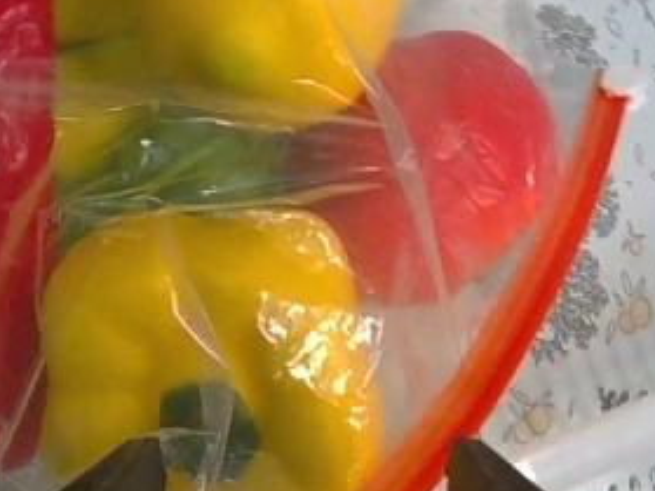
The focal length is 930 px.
The point at x=280, y=311 is more remote from the camera than the point at x=163, y=478 by 42mm.
The distance from the camera to the point at x=289, y=139 is 216mm.
From the lens, the point at x=188, y=64 is about 214mm away.
The camera sees the point at x=212, y=370 at a depth of 187mm.
Of the point at x=653, y=292 and the point at x=271, y=449, the one with the larger depth is the point at x=653, y=292.
